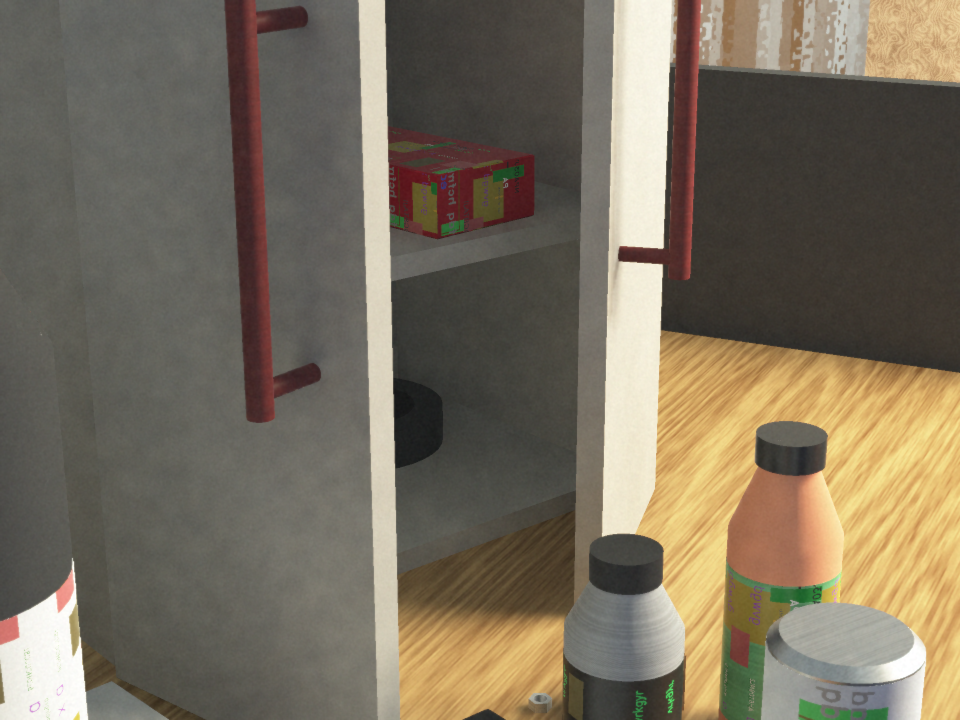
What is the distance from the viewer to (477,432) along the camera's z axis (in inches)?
41.80

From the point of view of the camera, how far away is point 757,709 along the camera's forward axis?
71.0cm

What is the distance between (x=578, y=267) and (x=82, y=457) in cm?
34.2

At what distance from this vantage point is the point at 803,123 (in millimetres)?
1206

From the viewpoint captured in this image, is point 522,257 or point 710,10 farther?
point 710,10

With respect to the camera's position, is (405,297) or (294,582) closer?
(294,582)

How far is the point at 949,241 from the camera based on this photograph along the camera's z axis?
1183mm

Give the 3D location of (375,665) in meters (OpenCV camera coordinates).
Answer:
(-0.043, 0.125, 0.666)

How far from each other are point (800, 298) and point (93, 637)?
0.642m

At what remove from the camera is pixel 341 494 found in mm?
653

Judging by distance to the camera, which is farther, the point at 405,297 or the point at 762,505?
the point at 405,297

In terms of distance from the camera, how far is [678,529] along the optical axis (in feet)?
3.115

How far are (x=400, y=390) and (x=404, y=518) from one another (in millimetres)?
151

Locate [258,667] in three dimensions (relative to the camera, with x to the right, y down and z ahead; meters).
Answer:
(-0.097, 0.134, 0.715)

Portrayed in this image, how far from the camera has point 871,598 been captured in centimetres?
86.7

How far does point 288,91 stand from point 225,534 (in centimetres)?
20.2

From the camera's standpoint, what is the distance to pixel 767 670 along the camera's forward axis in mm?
554
